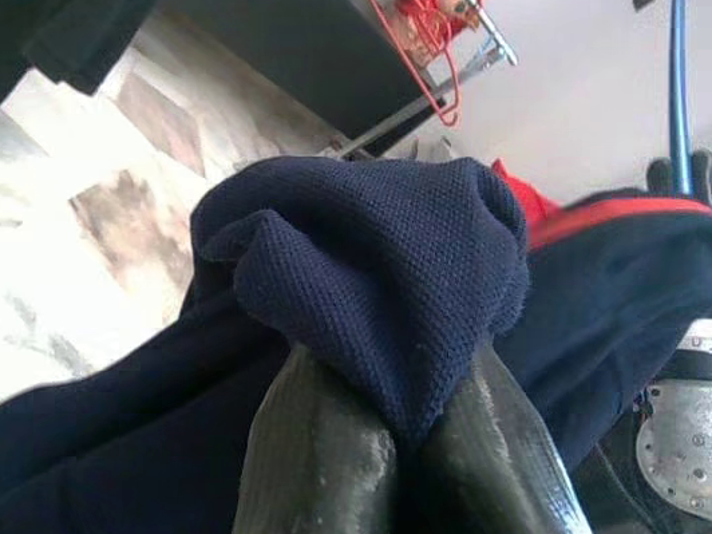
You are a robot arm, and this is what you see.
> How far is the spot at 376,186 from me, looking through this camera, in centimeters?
It's 7.2 cm away.
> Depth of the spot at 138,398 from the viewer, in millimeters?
Somewhere near 108 mm.
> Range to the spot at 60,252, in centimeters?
Around 98.2 cm.
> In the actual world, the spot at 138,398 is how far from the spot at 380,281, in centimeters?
Just about 7.0 cm.
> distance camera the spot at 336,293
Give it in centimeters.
Roughly 6.1 cm.
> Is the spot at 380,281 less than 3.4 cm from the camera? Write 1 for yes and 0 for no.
0
